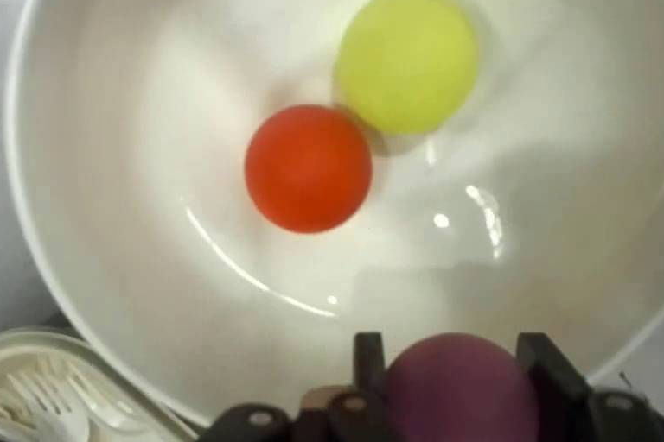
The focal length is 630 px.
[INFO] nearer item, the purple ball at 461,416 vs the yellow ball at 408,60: the purple ball
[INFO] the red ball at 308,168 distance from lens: 186 mm
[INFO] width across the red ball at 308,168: 40 mm
